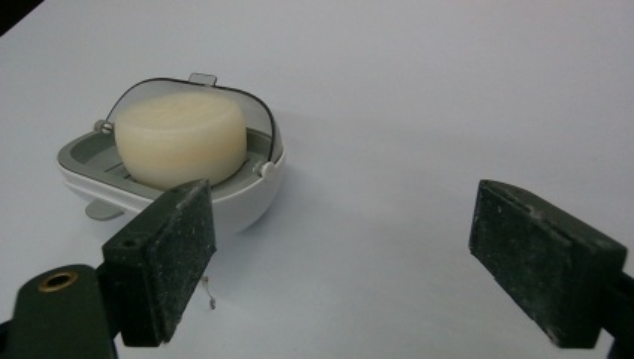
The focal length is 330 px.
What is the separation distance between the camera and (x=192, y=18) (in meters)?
0.362

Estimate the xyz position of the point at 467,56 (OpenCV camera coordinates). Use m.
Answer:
(0.112, -0.092, 0.241)

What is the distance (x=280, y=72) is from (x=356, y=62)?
65mm

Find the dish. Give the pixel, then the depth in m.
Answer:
(250, 195), 0.161 m

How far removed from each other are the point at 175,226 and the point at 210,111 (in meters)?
0.104

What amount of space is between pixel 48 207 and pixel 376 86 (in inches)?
10.54

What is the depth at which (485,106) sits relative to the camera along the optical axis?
213mm

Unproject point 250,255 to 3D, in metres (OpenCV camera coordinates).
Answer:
(-0.039, 0.045, 0.191)

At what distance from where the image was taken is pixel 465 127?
0.680 feet

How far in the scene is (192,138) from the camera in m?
0.155

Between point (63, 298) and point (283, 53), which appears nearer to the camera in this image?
point (63, 298)

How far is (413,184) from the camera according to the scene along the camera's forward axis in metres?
0.193

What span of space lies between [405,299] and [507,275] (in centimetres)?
8.6

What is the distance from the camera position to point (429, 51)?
252 millimetres

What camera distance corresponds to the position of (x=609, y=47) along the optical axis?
0.217 m

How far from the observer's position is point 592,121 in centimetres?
19.1

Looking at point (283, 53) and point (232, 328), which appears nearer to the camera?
point (232, 328)
